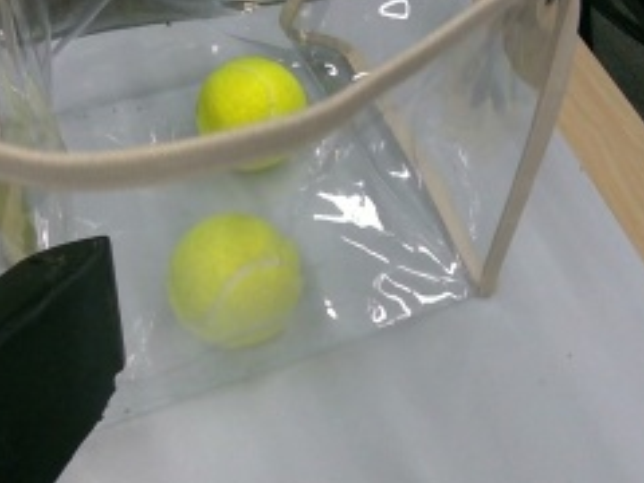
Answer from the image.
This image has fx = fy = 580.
1. In this picture, how far from the camera is the spot at pixel x=76, y=79?
391 mm.
2. Need depth of the spot at pixel x=567, y=253 from the camera.
370 mm.
3. Which is closer to the camera if you compare the spot at pixel x=605, y=275 and the spot at pixel x=419, y=411?
The spot at pixel x=419, y=411.
4. distance from the spot at pixel x=567, y=253 to the spot at pixel x=605, y=275?
27 mm.
5. Now find how far the spot at pixel x=76, y=79 is from the spot at pixel x=409, y=317.
268 mm.
6. Give the depth of the spot at pixel x=513, y=465 relative to the camera.
306 mm.
7. What distance is the spot at pixel x=519, y=336 from the camera at?
339 mm.
